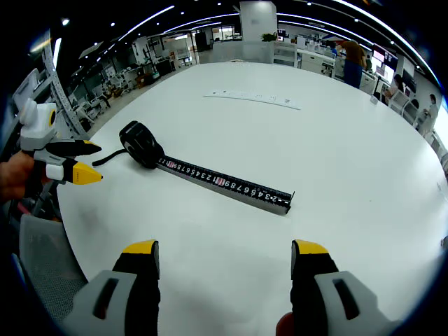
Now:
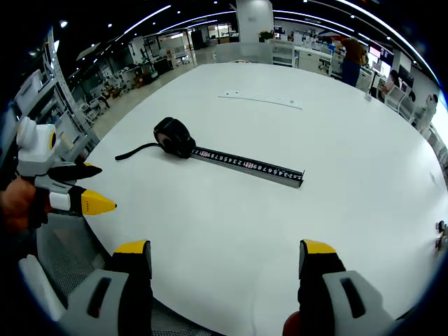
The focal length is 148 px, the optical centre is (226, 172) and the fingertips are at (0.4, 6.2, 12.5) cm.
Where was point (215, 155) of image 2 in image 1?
[181, 167]
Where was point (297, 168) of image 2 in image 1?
[284, 188]
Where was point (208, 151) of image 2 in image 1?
[175, 161]
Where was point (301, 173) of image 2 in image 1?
[289, 196]
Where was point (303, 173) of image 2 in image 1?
[292, 197]
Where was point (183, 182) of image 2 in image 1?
[149, 195]
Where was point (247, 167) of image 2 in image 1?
[217, 184]
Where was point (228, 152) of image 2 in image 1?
[196, 164]
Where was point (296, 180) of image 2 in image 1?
[282, 205]
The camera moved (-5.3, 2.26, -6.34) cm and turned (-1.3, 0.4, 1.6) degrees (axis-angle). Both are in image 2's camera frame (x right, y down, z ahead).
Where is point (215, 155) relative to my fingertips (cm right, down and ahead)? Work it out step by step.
Same point in image 1: (181, 167)
Lens distortion: small
With the camera's turn undone = (181, 167) rotated by (1.3, -0.4, -1.6) degrees = (180, 165)
Shift in x = 180 − 215 = -35 px
Pixels from centre = 180 − 226 = -46 px
Depth = (focal length × move right − pixels from centre × move ahead) ÷ shift = (148 × (-5.3) − (-46) × (-6.34)) ÷ (-35) = (-784.4 − 291.64) ÷ (-35) = -1076.04 ÷ (-35) = 30.7 cm
Right of the camera = (x − centre x) × depth ÷ focal length = (215 − 226) × 30.7 ÷ 148 = -2.3 cm
Down from the camera = (y − centre y) × depth ÷ focal length = (155 − 172) × 30.7 ÷ 148 = -3.5 cm
From the fingertips = (right, down, depth) − fingertips = (-2.3, -3.5, 30.7) − (0.4, 6.2, 12.5) = (-2.7, -9.7, 18.2) cm
Between the fingers? no
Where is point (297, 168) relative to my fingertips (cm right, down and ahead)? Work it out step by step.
Same point in image 1: (284, 188)
Lens distortion: too large to triangulate
Depth by eye ≈ 27.5 cm
Right of the camera ≈ 14.2 cm
Down from the camera ≈ -0.9 cm
From the fingertips = (right, down, depth) − fingertips = (14.2, -0.9, 27.5) − (0.4, 6.2, 12.5) = (13.8, -7.1, 15.0) cm
Between the fingers? no
